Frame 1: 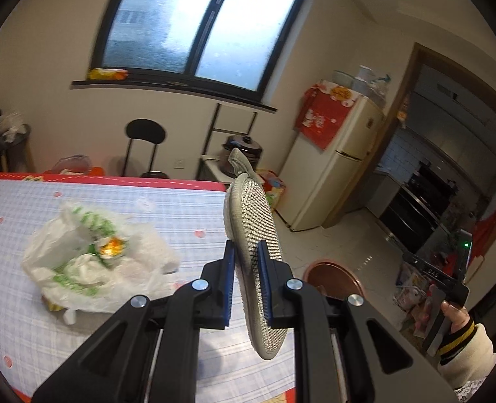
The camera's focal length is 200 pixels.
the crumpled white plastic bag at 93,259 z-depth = 227 mm
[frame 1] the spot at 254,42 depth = 1236 mm
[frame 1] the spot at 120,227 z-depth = 256 mm
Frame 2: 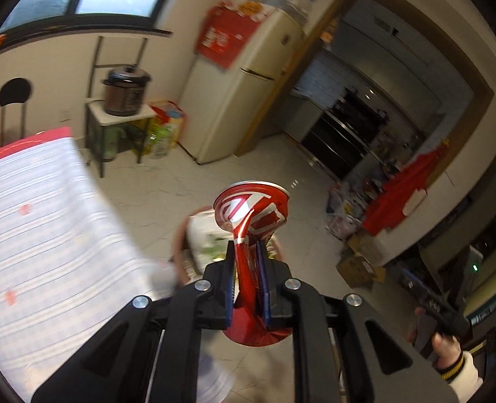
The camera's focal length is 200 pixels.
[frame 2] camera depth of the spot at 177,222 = 1197 mm
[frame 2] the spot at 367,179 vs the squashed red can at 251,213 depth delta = 2159 mm
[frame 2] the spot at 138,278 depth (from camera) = 216 mm
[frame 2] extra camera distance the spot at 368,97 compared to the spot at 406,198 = 1242 mm
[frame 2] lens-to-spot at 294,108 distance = 2652 mm
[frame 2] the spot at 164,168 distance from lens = 1420 mm
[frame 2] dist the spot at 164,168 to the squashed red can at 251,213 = 1472 mm
